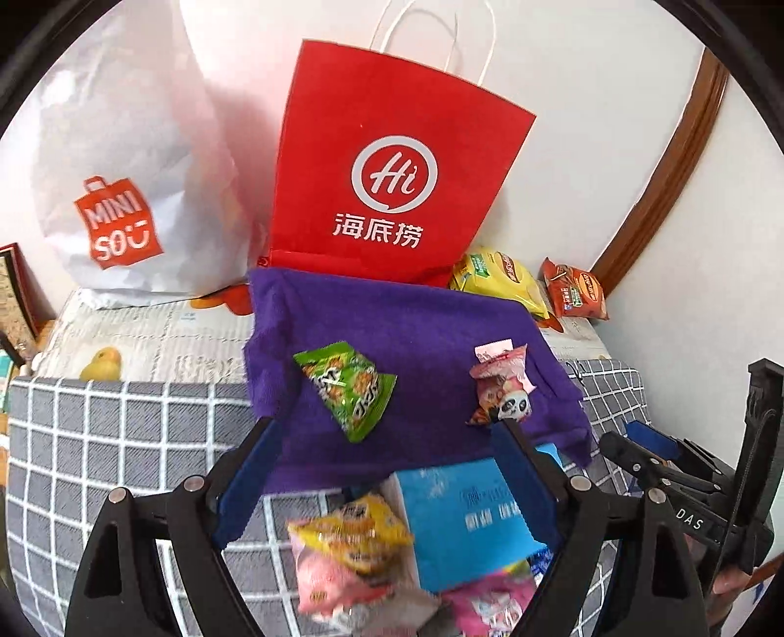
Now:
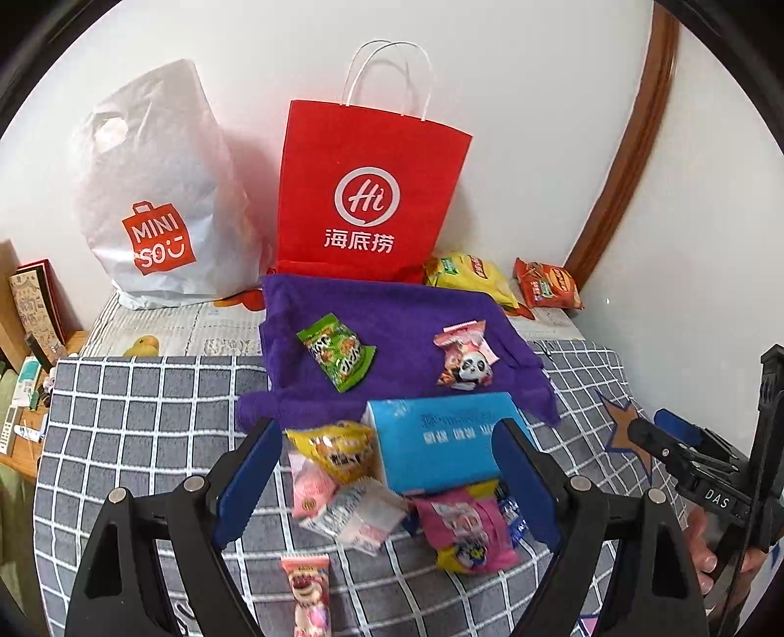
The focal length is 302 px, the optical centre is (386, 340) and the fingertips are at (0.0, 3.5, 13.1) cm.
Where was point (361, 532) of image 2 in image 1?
[386, 633]
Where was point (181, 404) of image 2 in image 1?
[147, 451]
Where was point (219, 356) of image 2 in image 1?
[193, 383]
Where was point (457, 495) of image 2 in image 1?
[495, 580]
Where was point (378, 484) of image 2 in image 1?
[409, 587]
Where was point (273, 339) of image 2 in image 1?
[262, 369]
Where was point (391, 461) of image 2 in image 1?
[425, 557]
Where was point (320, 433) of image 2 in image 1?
[333, 526]
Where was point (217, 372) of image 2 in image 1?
[191, 407]
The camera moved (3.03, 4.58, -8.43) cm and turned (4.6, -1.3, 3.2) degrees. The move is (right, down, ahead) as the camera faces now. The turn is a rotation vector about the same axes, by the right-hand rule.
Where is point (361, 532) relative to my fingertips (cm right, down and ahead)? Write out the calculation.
In image 1: (386, 633)
Lens distortion: too large to triangulate
Depth ≈ 18.8 cm
Right of the camera ≈ -1.8 cm
Down from the camera ≈ 14.1 cm
From the fingertips = (right, down, depth) - fingertips = (-1.8, 14.1, 18.8) - (0.0, 3.5, 13.1) = (-1.8, 10.6, 5.7) cm
Is that point where the fingertips would close? no
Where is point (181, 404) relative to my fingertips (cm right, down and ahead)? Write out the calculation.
In image 1: (147, 451)
Lens distortion: too large to triangulate
Depth ≈ 25.2 cm
Right of the camera ≈ -21.1 cm
Down from the camera ≈ 6.6 cm
From the fingertips = (right, down, depth) - fingertips = (-21.1, 6.6, 25.2) - (0.0, 3.5, 13.1) = (-21.1, 3.1, 12.1) cm
Is that point where the fingertips would close? no
